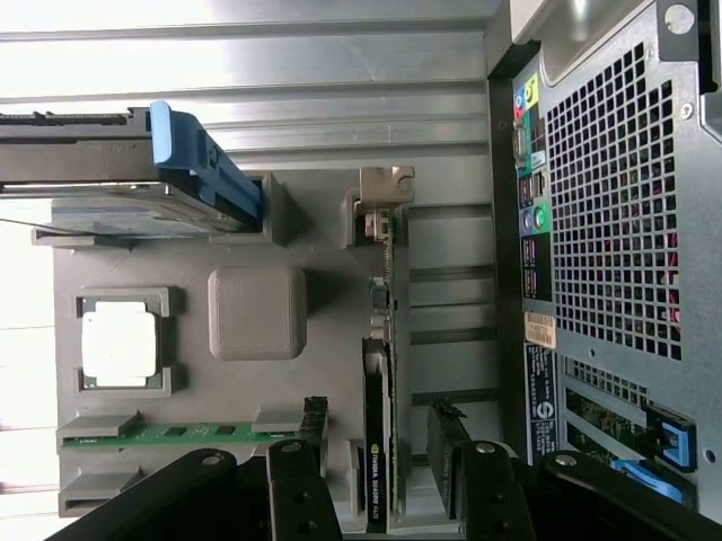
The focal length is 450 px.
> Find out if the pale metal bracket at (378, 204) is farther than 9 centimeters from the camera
yes
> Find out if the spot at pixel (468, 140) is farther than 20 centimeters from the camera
yes
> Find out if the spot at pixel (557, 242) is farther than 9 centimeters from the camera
yes
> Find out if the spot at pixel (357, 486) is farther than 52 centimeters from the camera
no
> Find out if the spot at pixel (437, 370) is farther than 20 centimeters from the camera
yes
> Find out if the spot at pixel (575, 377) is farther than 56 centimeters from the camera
no
